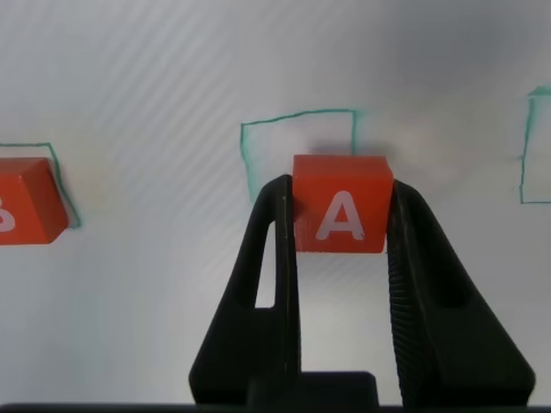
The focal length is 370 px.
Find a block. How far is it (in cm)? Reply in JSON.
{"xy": [2, 194], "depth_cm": 12.7}
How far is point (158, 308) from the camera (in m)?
0.174
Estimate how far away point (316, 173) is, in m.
0.110
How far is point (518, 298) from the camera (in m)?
0.183
